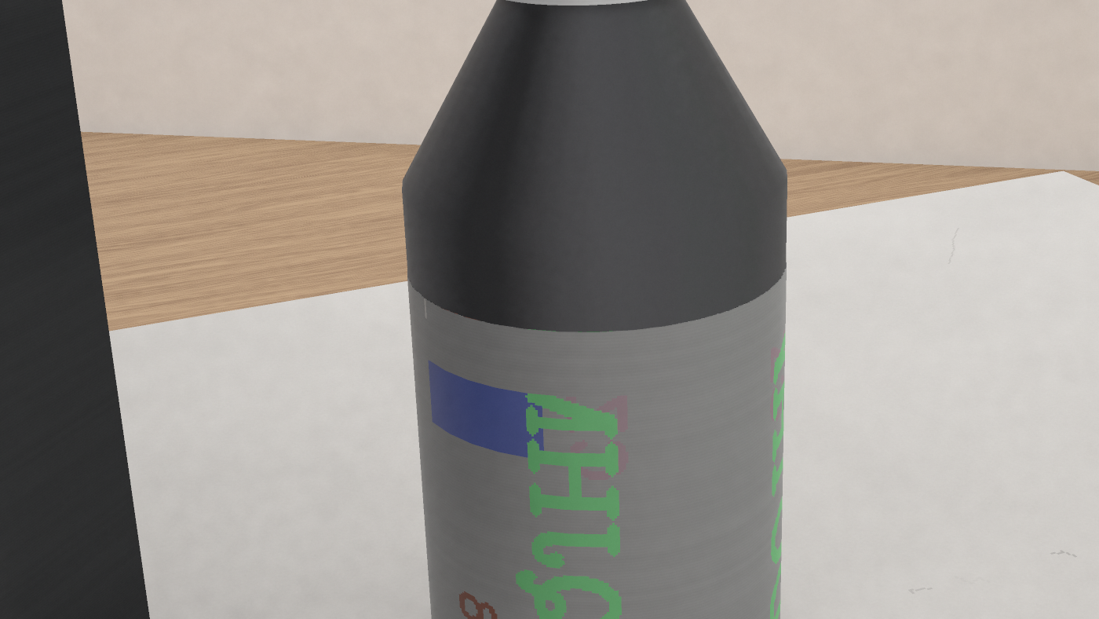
Looking at the surface at (x=368, y=192) and the surface at (x=824, y=246), the camera sits closer to the surface at (x=824, y=246).
Looking at the surface at (x=421, y=262) and the surface at (x=423, y=125), the camera sits closer to the surface at (x=421, y=262).
Looking at the surface at (x=1055, y=285) and the surface at (x=11, y=199), the camera sits closer to the surface at (x=11, y=199).
From the look of it, the surface at (x=619, y=309) is 22.7 cm from the camera.
The actual distance between the surface at (x=824, y=246) and the surface at (x=421, y=262) is close to 27.3 cm.
The surface at (x=619, y=309) lies at a distance from the surface at (x=368, y=192) of about 258.2 cm.
